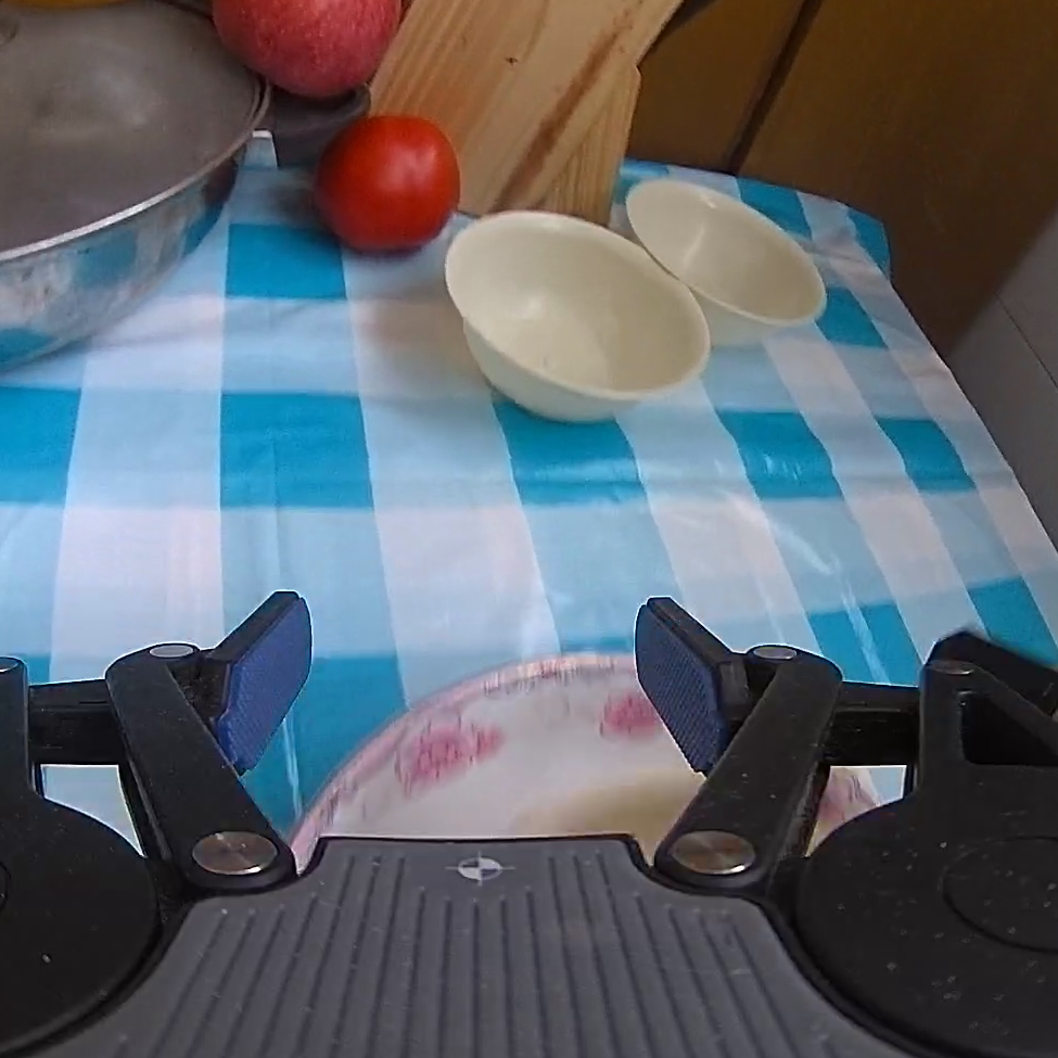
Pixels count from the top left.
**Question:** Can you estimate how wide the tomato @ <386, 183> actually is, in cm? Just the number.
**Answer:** 6.8

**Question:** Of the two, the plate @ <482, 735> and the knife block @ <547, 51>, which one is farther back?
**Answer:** knife block

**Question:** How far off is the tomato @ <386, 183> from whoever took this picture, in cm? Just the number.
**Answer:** 34.8

